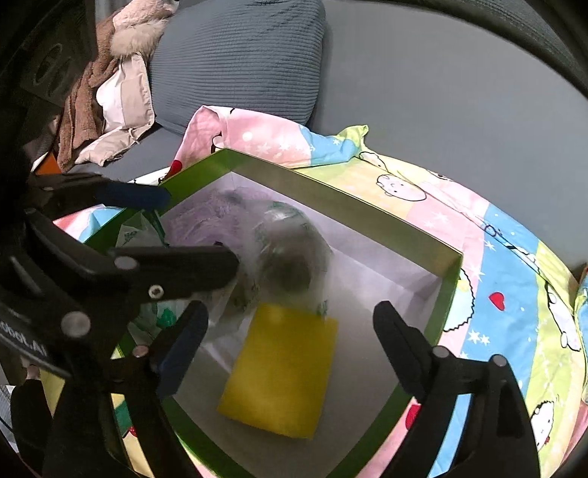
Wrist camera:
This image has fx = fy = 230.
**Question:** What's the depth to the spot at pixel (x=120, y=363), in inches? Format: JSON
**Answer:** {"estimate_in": 2.2}

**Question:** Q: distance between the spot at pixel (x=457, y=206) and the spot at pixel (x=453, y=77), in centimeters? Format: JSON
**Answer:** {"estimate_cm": 22.0}

